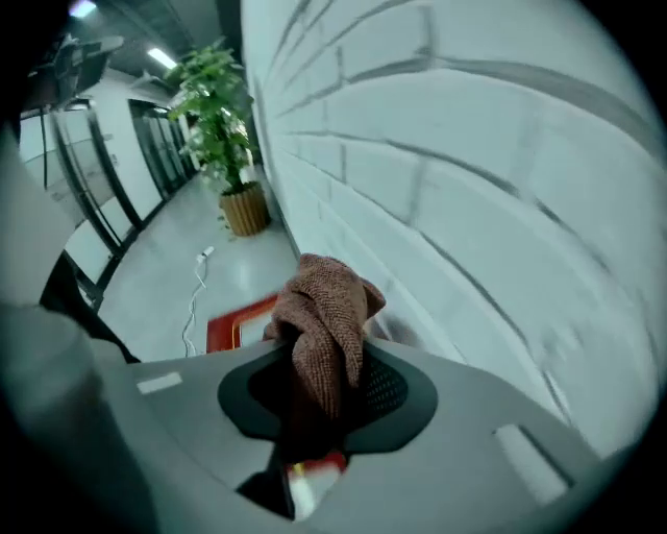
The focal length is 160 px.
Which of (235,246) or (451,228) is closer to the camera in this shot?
(451,228)

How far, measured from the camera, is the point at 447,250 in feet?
0.329

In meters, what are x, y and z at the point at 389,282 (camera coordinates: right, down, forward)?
(0.066, 0.022, 0.183)

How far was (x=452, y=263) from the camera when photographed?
0.324ft

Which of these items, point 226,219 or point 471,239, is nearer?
point 471,239

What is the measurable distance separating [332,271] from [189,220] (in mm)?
2367

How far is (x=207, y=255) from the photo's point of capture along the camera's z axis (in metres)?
1.073

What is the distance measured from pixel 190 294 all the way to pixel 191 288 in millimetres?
54

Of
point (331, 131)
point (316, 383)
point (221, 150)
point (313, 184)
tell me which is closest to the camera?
point (316, 383)

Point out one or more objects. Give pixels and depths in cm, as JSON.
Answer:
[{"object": "red box", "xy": [237, 324], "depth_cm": 16.1}, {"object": "bunched brown cloth", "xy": [325, 314], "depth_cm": 9.2}]

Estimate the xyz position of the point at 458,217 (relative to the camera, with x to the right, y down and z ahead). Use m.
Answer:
(0.082, -0.031, 0.086)

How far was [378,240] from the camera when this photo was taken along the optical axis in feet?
0.586

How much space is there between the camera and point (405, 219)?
0.130 m

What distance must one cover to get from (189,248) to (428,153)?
68.97 inches

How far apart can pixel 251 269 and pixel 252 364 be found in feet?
3.362

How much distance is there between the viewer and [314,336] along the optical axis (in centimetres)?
8.5

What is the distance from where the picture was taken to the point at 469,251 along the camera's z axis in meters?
0.085

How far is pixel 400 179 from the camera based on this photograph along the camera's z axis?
12.0 centimetres
